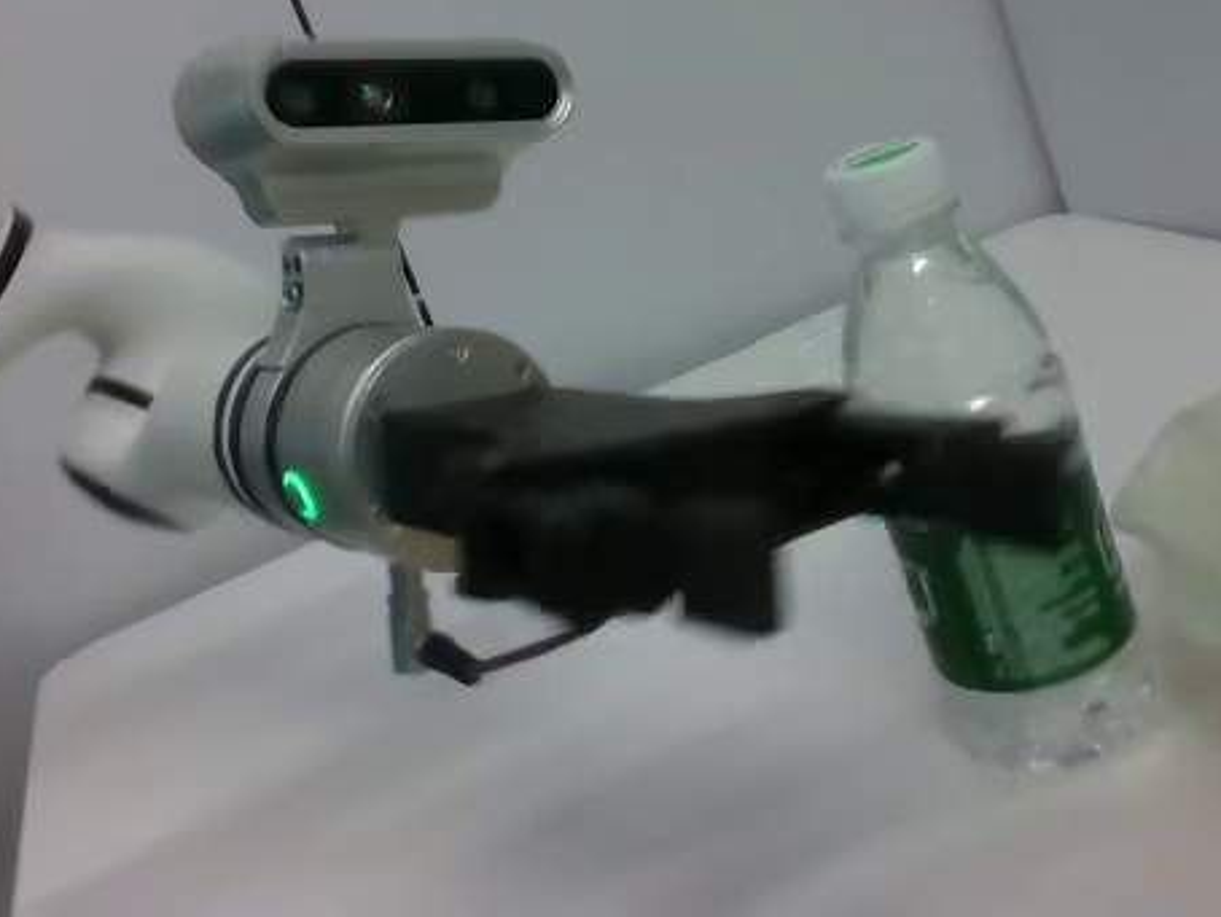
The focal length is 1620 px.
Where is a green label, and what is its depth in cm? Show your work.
Pixel: (1017, 619)
Endpoints: (920, 621), (1115, 553)
Apparent span = √((1115 - 920)² + (621 - 553)²) = 207 px
Physical span ≈ 5.6 cm
Distance = focal length · physical span / apparent span = 1620 · 5.6 / 207 = 43.8 cm
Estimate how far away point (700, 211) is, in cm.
89.7
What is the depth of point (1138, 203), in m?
0.860
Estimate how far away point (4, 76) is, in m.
0.781
